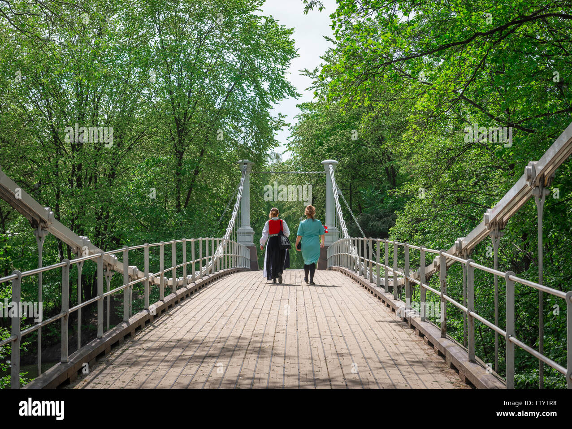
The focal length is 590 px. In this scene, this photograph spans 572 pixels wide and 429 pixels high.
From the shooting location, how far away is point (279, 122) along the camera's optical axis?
91.5ft

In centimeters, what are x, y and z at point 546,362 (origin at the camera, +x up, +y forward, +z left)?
(-85, 336, -149)

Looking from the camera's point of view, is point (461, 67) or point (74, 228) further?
point (74, 228)

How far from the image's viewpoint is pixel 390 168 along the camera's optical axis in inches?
1209

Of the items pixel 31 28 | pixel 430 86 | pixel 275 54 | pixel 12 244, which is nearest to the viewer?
pixel 31 28

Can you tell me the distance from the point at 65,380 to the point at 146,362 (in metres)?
0.81

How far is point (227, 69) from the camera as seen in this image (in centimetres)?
2512

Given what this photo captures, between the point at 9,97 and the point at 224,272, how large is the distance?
35.5ft

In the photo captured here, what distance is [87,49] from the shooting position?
18832 mm

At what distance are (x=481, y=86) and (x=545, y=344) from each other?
6269 mm

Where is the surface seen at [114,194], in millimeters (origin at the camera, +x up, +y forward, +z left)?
(743, 22161, 6461)

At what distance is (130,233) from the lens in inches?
898

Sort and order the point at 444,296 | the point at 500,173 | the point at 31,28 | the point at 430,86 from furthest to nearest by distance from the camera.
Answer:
the point at 500,173 > the point at 430,86 > the point at 31,28 > the point at 444,296

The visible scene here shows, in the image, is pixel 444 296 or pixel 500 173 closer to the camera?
pixel 444 296

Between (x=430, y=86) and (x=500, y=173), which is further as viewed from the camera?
(x=500, y=173)

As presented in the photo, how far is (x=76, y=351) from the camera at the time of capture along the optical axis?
5318mm

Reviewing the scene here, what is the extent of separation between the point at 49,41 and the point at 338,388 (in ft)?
26.6

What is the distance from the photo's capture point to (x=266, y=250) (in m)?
13.2

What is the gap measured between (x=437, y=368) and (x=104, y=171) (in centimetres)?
2036

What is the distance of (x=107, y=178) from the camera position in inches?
903

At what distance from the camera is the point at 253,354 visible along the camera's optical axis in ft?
18.2

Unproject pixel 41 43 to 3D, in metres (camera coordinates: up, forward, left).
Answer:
(3.02, 10.40, 4.32)

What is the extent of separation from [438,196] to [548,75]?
787cm
